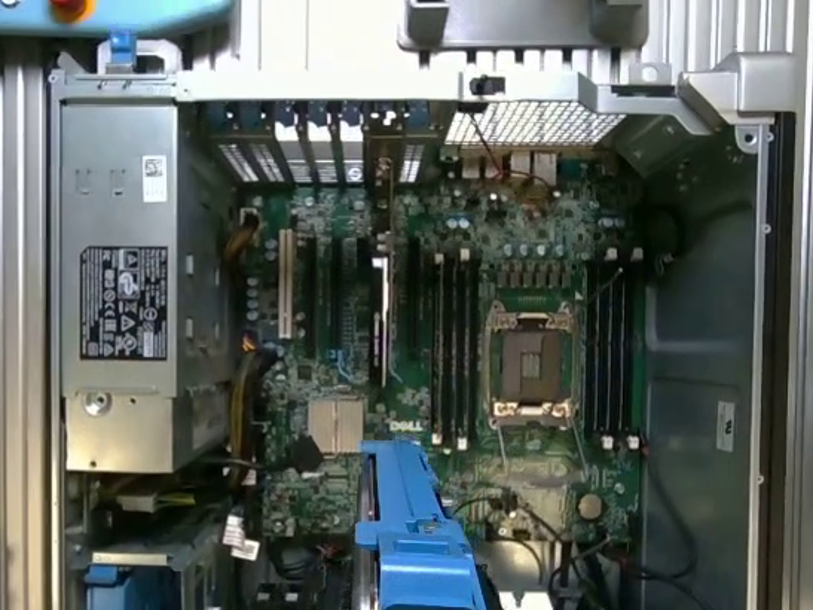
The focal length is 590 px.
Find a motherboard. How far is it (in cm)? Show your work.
Position in the image: (457, 316)
Opposite edges: (245, 346), (642, 346)
Apparent size = 642 - 245 = 397 px
Actual size ~ 31.6 cm
Distance from the camera = focal length * actual size / apparent size = 590 * 31.6 / 397 = 47.0 cm
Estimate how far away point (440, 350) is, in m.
0.470
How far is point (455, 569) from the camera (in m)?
0.103
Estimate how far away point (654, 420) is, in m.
0.456
